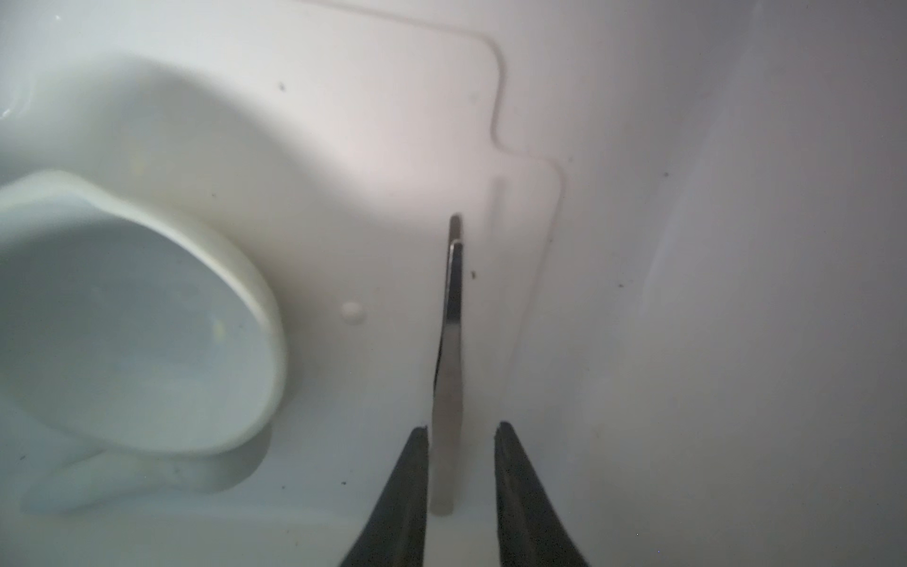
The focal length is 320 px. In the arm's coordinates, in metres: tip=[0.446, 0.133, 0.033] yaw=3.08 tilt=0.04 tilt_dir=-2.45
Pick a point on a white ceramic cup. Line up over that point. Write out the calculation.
White ceramic cup: at (137, 333)
Going straight down, the gripper lands at: (451, 400)
Gap right in the picture ~ -0.079 m
Gap up in the picture ~ 0.035 m
Picture right, in the arm's axes = (cos(yaw), sin(yaw)) = (cos(3.08), sin(3.08)) = (-0.998, 0.062)
Picture up, in the arm's axes = (-sin(yaw), cos(yaw)) = (-0.062, -0.998)
Move = gap right * picture right + gap up * picture up = -0.079 * (-0.998, 0.062) + 0.035 * (-0.062, -0.998) = (0.077, -0.040) m
New position = tip + move = (0.446, 0.133) + (0.077, -0.040) = (0.523, 0.093) m
Length of the move = sqrt(0.077**2 + (-0.040)**2) = 0.087 m
Lined up before the move (within 0.02 m)? 0.087 >= 0.02, so no
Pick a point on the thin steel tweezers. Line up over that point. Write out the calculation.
Thin steel tweezers: at (450, 344)
Going straight down, the gripper lands at: (451, 400)
Gap right in the picture ~ 0.000 m
Gap up in the picture ~ 0.022 m
Picture right, in the arm's axes = (cos(yaw), sin(yaw)) = (cos(3.08), sin(3.08)) = (-0.998, 0.062)
Picture up, in the arm's axes = (-sin(yaw), cos(yaw)) = (-0.062, -0.998)
Move = gap right * picture right + gap up * picture up = 0.000 * (-0.998, 0.062) + 0.022 * (-0.062, -0.998) = (-0.001, -0.022) m
New position = tip + move = (0.446, 0.133) + (-0.001, -0.022) = (0.445, 0.111) m
Length of the move = sqrt((-0.001)**2 + (-0.022)**2) = 0.022 m
Lined up before the move (within 0.02 m)? 0.022 >= 0.02, so no
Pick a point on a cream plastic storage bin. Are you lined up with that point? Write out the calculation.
Cream plastic storage bin: at (711, 246)
Going straight down, the gripper lands at: (451, 400)
Gap right in the picture ~ 0.072 m
Gap up in the picture ~ 0.052 m
Picture right, in the arm's axes = (cos(yaw), sin(yaw)) = (cos(3.08), sin(3.08)) = (-0.998, 0.062)
Picture up, in the arm's axes = (-sin(yaw), cos(yaw)) = (-0.062, -0.998)
Move = gap right * picture right + gap up * picture up = 0.072 * (-0.998, 0.062) + 0.052 * (-0.062, -0.998) = (-0.075, -0.047) m
New position = tip + move = (0.446, 0.133) + (-0.075, -0.047) = (0.371, 0.086) m
Length of the move = sqrt((-0.075)**2 + (-0.047)**2) = 0.089 m
Lined up (within 0.02 m)? 0.089 >= 0.02, so no
